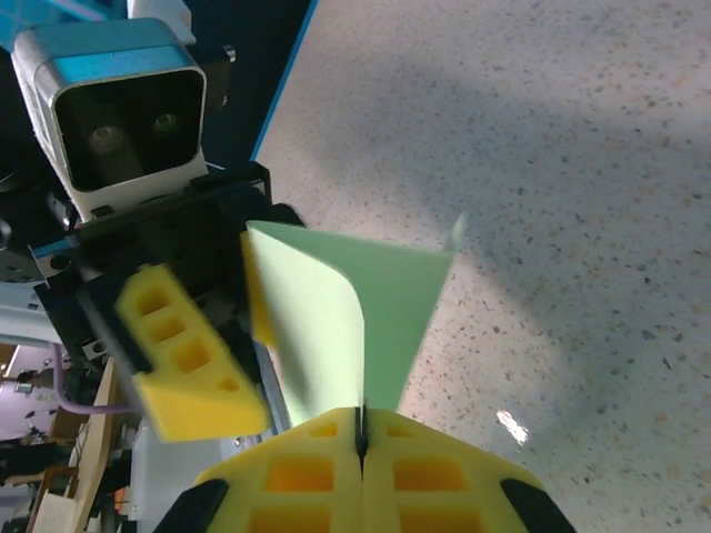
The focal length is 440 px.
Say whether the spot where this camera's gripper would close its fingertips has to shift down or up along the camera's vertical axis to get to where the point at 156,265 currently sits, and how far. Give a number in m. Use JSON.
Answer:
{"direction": "up", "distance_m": 0.036}

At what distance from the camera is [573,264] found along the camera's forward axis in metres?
0.195

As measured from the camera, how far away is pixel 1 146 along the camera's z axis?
17.7 centimetres

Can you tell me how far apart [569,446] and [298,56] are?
62.2cm

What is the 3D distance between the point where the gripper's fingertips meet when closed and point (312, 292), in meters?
0.049

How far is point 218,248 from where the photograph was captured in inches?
7.31

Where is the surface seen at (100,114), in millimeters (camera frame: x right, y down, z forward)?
(-73, -45, 123)

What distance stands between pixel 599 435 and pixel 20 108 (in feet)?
0.883

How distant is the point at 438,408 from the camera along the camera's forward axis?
0.795ft

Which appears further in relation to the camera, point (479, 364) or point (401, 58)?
point (401, 58)

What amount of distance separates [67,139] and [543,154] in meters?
0.207

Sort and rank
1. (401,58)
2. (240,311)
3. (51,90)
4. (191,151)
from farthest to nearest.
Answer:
(401,58) > (240,311) > (191,151) > (51,90)

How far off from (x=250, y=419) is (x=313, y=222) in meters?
0.330

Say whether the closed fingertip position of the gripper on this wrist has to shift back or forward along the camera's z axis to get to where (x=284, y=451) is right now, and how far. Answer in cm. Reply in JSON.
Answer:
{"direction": "back", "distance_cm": 2.1}

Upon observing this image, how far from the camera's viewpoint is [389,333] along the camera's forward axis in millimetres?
115

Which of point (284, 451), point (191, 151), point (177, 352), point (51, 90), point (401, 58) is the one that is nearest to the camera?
point (284, 451)

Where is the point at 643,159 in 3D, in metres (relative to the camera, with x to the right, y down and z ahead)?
(0.120, -0.047, 0.180)

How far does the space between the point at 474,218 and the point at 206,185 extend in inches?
5.96

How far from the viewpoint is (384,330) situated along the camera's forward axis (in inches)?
4.53

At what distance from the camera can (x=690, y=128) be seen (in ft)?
0.551

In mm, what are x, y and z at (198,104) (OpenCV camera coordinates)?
(-52, -54, 142)

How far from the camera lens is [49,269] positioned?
153 millimetres

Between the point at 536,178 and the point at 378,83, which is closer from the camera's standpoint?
the point at 536,178

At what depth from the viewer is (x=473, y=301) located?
0.240 meters

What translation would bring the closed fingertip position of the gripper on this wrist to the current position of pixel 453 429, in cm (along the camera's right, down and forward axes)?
(5.0, 4.9, 13.7)

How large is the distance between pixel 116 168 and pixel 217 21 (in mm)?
632

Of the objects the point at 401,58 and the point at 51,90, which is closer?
the point at 51,90
